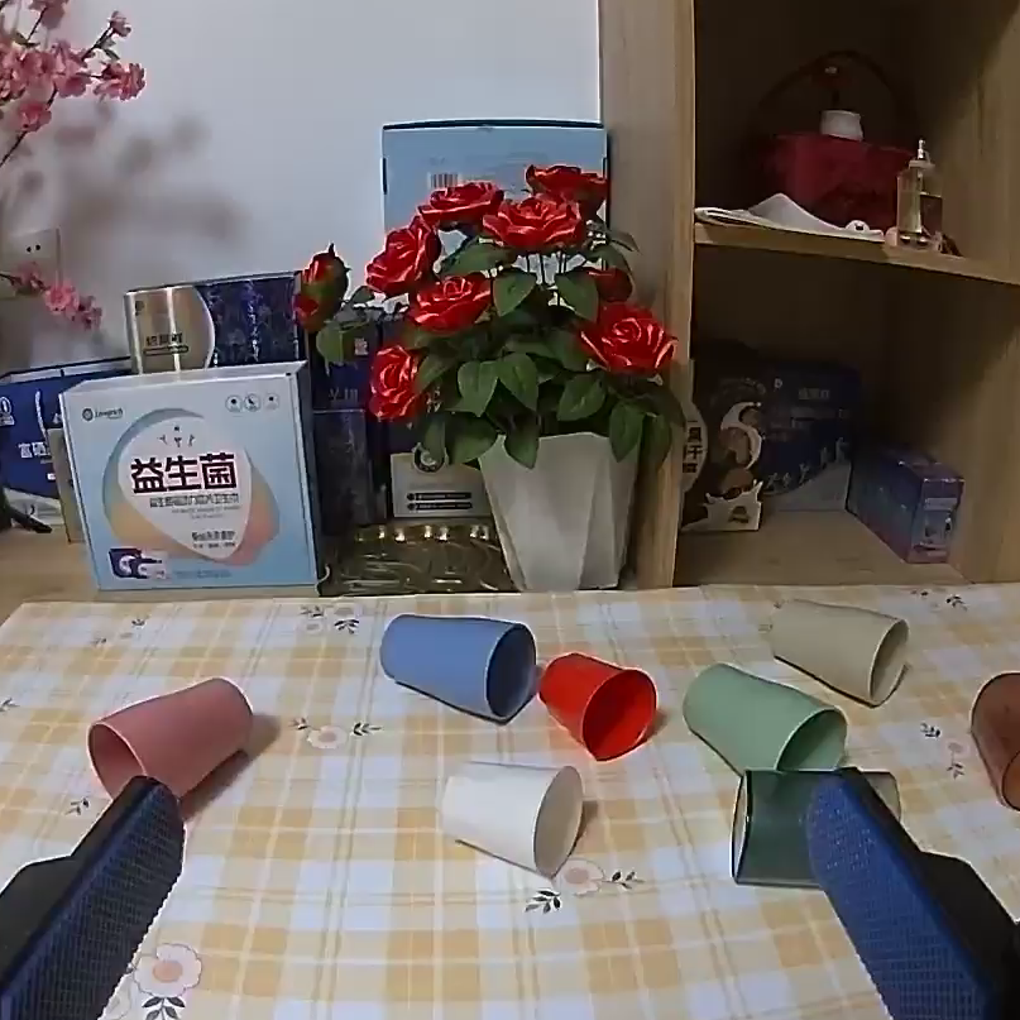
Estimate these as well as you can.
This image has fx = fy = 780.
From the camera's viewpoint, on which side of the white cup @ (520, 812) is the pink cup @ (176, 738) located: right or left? left
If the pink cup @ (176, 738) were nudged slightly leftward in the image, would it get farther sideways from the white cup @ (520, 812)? yes
